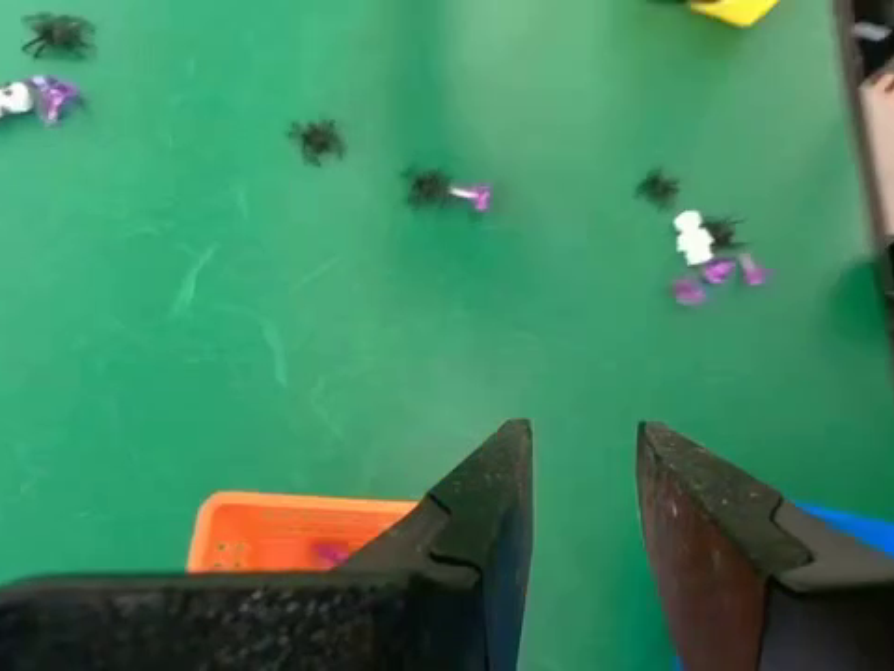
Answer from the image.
Prompt: How far would my fingertips travel in a straight line to get to the orange tray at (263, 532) in meters? Return JSON.
Response: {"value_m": 0.206}

Prompt: Is the tiny dark trinket at (66, 30) sitting left or right of the fingertips? Return JSON.
Response: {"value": "left"}

Prompt: What's the approach-axis offset to the tiny dark trinket at (66, 30) from the fingertips in meters? Return JSON.
Response: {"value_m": 0.268}

Prompt: How far above or below the gripper's pointing line does the tiny dark trinket at (66, 30) sit in the in-hand camera in meters? Return JSON. Count down as positive.
Response: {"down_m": -0.104}

